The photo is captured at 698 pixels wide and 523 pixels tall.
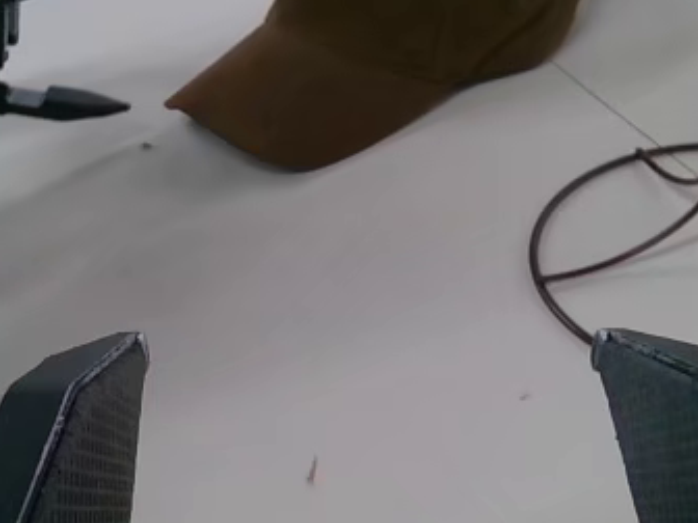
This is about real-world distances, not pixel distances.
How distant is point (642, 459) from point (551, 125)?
1.240ft

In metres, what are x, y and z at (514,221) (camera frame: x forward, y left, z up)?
(0.399, -0.076, 0.018)

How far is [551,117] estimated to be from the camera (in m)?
0.461

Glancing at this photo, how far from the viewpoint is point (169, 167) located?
0.492 metres

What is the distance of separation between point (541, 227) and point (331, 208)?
11.0cm

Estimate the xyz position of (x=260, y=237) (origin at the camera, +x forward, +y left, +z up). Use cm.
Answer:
(42.5, 4.6, 1.2)

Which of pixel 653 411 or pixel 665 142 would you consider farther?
pixel 665 142

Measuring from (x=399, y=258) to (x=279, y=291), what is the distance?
0.059 meters

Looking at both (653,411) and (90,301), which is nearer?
(653,411)

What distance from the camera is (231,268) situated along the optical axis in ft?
1.336

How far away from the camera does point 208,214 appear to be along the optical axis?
1.467ft

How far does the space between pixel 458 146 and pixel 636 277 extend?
0.139 metres

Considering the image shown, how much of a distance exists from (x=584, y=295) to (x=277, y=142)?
0.197 meters

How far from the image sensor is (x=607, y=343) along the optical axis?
0.099 meters

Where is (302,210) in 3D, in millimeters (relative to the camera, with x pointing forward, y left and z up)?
(438, 26, 26)

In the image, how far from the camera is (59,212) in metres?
0.471

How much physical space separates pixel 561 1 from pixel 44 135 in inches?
13.10

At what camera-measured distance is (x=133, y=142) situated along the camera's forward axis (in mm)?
520

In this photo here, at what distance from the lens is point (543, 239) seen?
38.0 centimetres

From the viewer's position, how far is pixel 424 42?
0.472 m
